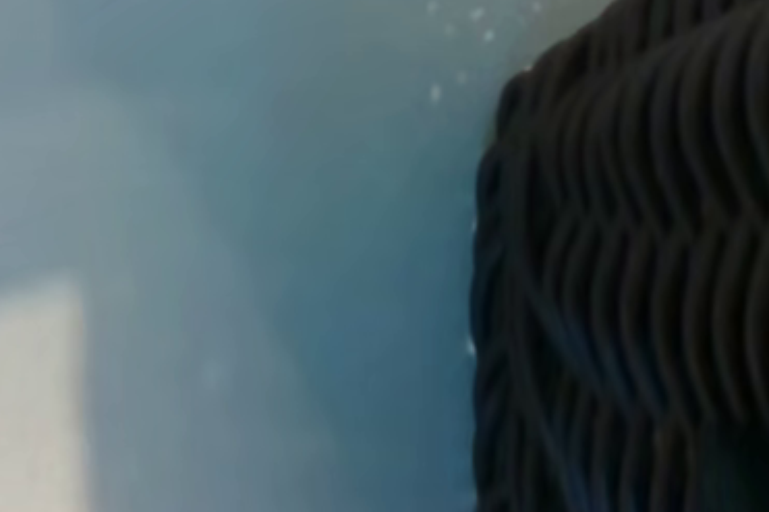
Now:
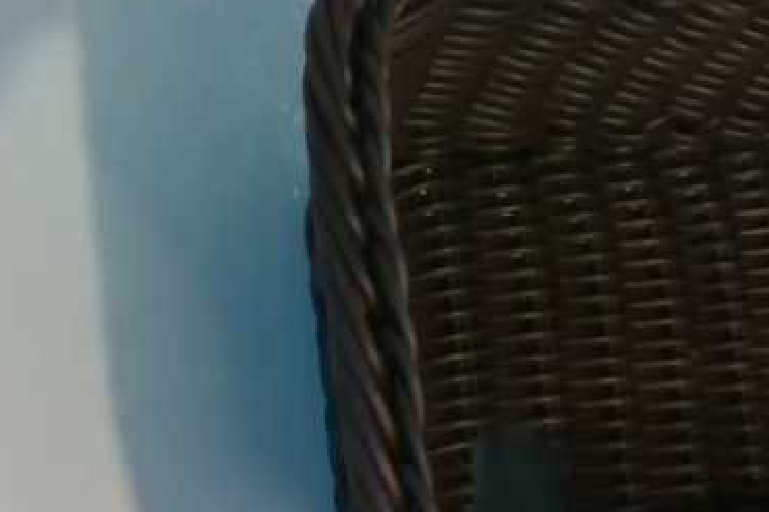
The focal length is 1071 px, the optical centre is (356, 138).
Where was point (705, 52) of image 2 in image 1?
out of view
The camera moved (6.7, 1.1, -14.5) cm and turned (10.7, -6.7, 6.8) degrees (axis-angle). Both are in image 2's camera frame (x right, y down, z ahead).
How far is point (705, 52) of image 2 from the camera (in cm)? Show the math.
Match in image 1: out of view, so can't triangulate
Estimated depth: about 28.4 cm
